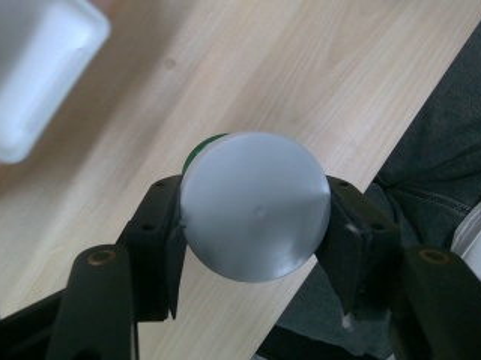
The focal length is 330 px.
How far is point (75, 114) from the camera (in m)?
0.180
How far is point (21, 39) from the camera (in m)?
0.080
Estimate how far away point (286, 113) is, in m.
0.205
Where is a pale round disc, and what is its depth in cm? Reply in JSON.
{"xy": [254, 186], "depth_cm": 8.5}
